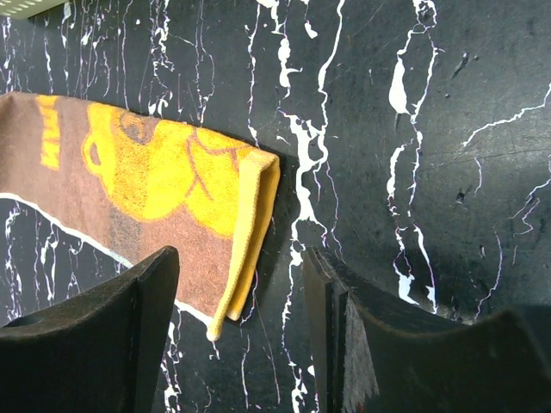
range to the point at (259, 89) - 23.6 centimeters
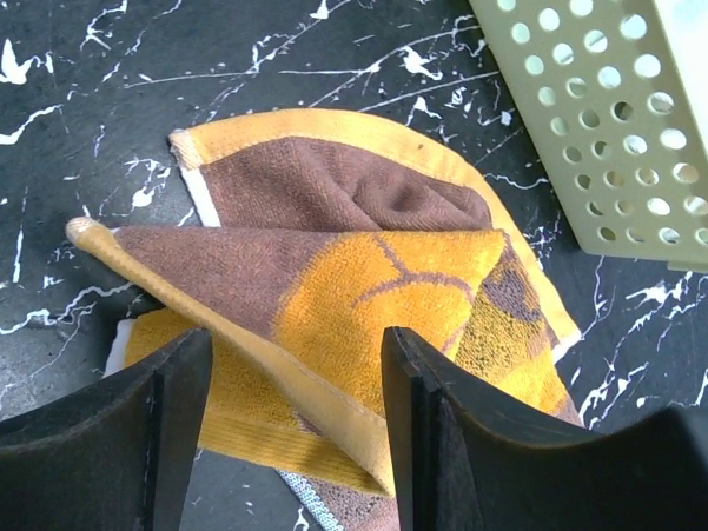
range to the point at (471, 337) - 20.8 centimeters
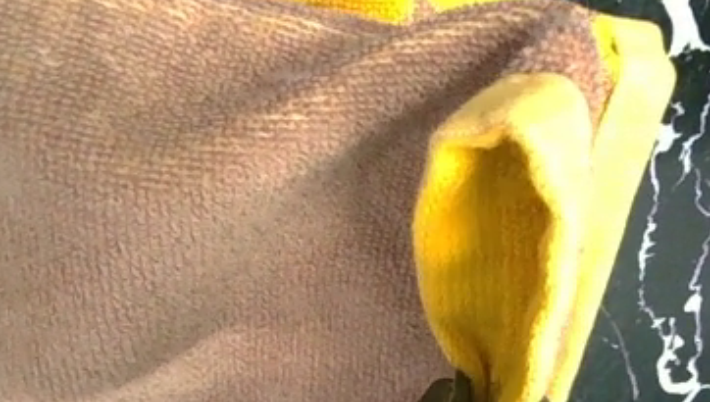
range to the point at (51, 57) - 15.4 centimeters
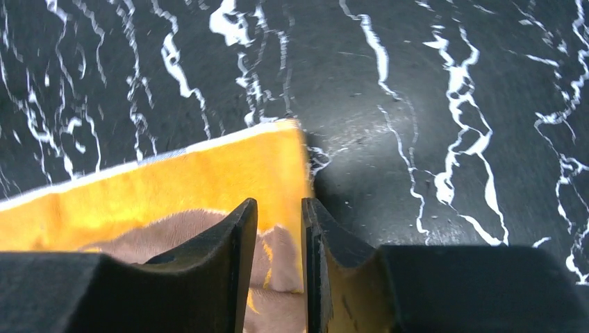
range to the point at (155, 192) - 24.1 centimeters
